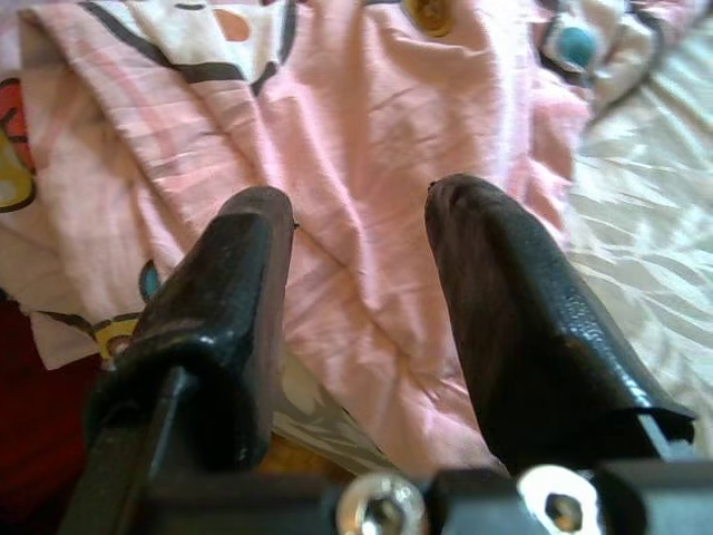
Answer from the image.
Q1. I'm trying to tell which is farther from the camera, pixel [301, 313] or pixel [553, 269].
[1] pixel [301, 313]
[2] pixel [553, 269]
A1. 1

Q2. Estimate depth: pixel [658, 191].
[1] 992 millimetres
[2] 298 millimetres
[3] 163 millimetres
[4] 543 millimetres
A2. 2

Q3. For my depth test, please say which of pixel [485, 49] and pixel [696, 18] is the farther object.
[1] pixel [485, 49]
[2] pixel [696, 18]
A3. 2

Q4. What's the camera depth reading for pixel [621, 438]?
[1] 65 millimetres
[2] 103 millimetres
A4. 1

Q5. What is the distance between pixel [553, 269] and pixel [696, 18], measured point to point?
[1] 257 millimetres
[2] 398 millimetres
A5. 2

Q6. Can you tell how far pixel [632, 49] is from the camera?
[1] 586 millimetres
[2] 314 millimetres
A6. 2

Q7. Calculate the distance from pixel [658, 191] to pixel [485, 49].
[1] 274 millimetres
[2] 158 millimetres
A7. 2

